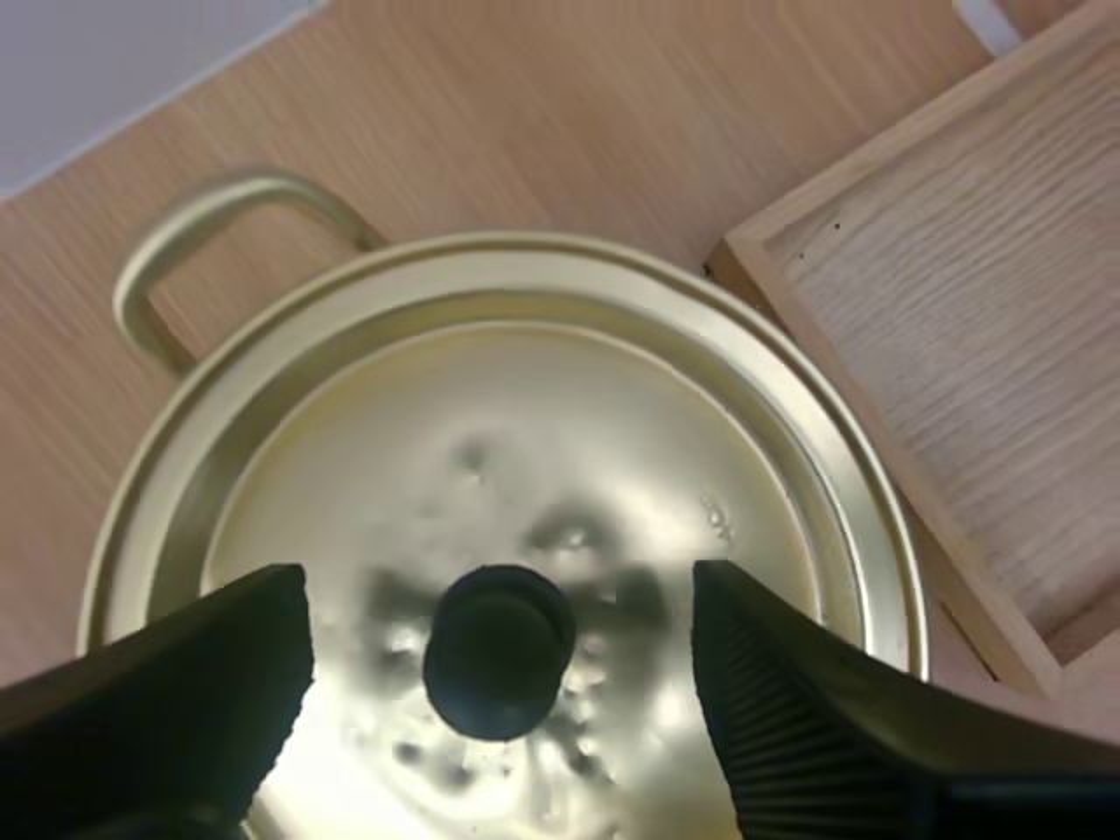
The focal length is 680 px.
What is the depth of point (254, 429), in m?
0.145
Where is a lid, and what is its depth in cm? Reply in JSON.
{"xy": [578, 420], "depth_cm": 14.7}
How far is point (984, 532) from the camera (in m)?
0.206
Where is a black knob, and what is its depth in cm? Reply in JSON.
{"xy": [499, 651], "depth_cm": 11.2}
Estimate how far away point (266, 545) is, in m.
0.145
